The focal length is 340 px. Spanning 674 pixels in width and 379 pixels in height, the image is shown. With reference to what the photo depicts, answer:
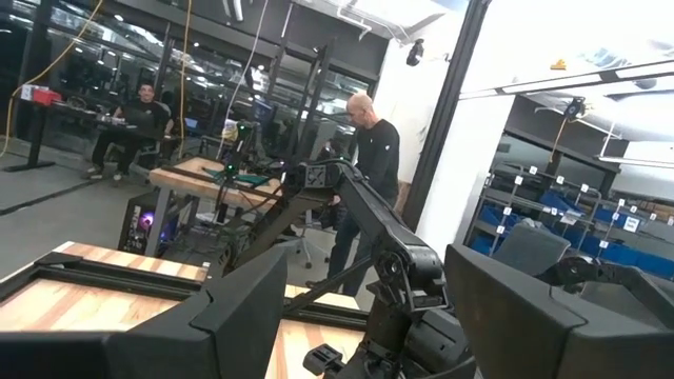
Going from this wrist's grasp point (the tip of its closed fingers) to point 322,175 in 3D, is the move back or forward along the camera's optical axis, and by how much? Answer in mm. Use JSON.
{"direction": "forward", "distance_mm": 435}

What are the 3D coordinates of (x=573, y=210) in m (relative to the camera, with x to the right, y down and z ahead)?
(3.444, 0.251, 4.971)

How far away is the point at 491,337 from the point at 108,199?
4239mm

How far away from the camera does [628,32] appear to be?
283.8 centimetres

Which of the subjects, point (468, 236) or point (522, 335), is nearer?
point (522, 335)

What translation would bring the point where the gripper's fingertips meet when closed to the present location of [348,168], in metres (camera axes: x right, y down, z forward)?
(0.004, -0.057, 0.428)

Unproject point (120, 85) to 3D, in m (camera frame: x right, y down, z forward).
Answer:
(-2.653, -1.302, 4.103)

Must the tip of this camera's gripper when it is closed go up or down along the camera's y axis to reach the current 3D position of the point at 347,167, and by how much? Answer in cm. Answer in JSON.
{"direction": "up", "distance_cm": 5.8}

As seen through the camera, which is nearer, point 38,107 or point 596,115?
point 38,107

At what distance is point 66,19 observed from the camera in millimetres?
3899

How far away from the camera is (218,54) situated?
4.401 metres

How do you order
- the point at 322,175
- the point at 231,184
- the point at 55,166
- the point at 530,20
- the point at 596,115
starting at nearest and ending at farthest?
1. the point at 322,175
2. the point at 231,184
3. the point at 530,20
4. the point at 55,166
5. the point at 596,115

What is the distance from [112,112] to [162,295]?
12.752 ft

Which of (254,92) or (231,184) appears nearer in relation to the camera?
(231,184)

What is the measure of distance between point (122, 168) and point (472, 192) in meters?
4.358

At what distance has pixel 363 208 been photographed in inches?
18.61

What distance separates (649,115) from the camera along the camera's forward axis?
412.4cm

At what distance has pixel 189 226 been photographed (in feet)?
9.002

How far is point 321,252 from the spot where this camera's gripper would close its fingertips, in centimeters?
364.8

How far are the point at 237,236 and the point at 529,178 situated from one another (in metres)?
5.148

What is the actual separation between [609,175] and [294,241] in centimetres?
487.7

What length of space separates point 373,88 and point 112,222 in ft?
11.868

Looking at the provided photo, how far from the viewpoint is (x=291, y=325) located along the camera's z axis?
0.764 m

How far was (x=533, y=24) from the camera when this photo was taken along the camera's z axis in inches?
125.84

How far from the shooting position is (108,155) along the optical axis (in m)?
3.984

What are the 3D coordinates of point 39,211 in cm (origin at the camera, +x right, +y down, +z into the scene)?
(-252.1, 15.2, 283.9)

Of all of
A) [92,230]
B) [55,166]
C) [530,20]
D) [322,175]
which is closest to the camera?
[322,175]
